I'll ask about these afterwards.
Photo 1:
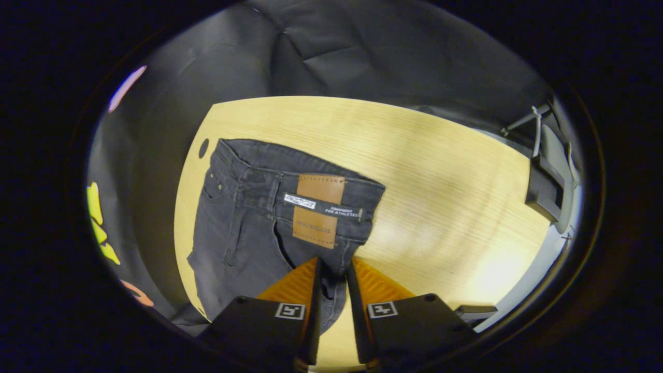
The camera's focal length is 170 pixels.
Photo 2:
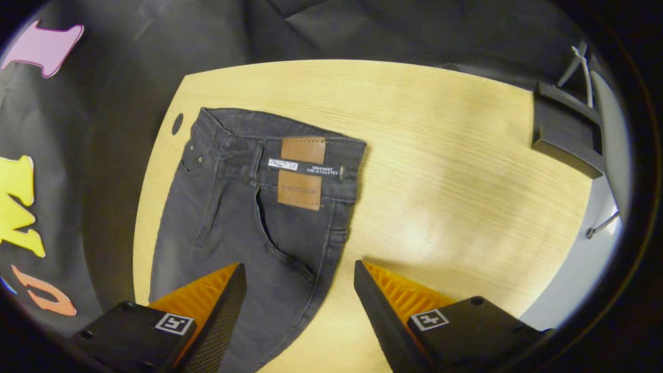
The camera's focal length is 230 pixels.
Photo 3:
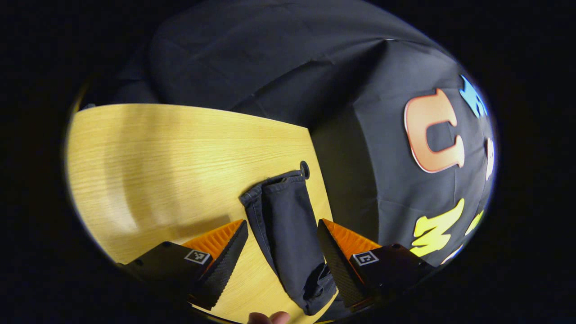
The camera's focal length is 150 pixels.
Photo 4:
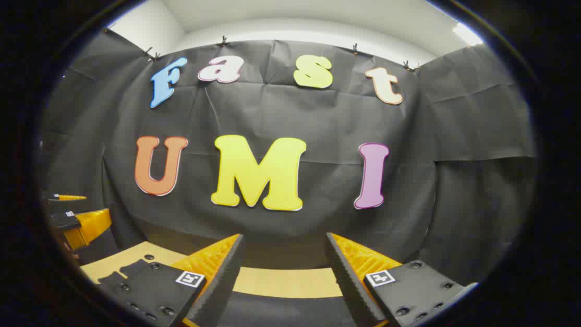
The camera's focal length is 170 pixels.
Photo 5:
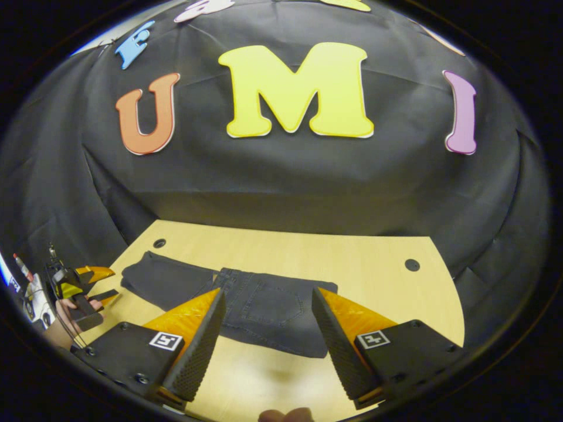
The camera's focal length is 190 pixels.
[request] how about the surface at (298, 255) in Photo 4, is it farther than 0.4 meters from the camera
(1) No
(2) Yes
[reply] (2) Yes
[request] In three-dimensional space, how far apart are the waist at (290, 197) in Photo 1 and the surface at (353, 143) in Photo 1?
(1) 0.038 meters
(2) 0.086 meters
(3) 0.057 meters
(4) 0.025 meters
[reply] (2) 0.086 meters
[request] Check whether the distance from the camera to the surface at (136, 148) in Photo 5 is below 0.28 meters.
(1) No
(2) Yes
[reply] (1) No
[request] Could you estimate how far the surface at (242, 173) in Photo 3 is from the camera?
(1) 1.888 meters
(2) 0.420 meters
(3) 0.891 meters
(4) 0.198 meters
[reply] (4) 0.198 meters
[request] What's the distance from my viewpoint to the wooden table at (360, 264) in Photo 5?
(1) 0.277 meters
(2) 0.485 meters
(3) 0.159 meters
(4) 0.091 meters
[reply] (2) 0.485 meters
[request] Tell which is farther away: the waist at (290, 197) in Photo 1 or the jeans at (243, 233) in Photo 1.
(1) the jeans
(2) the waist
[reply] (1) the jeans
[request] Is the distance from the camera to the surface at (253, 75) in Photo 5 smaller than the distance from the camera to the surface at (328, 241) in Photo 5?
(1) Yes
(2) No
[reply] (1) Yes
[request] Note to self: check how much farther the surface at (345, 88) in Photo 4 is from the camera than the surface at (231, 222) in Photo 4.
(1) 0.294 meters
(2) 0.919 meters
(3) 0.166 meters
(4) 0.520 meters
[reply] (3) 0.166 meters
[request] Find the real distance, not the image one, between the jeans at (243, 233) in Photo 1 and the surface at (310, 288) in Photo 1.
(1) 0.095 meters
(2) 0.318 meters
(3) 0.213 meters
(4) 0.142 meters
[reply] (4) 0.142 meters
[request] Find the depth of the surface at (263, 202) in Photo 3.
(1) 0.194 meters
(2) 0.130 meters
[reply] (1) 0.194 meters
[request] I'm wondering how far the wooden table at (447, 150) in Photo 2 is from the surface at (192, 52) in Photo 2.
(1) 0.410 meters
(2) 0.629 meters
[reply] (2) 0.629 meters
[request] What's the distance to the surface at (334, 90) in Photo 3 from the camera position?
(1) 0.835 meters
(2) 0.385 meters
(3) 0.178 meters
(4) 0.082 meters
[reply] (2) 0.385 meters
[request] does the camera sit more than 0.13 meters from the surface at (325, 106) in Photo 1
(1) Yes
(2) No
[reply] (1) Yes
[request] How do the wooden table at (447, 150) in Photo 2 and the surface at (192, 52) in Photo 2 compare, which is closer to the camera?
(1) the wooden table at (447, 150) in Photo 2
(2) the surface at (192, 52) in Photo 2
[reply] (1) the wooden table at (447, 150) in Photo 2
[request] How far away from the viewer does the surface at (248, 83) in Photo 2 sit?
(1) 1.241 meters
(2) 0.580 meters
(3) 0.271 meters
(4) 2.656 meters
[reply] (3) 0.271 meters
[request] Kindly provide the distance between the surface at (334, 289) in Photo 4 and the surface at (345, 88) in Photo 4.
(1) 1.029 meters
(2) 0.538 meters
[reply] (1) 1.029 meters
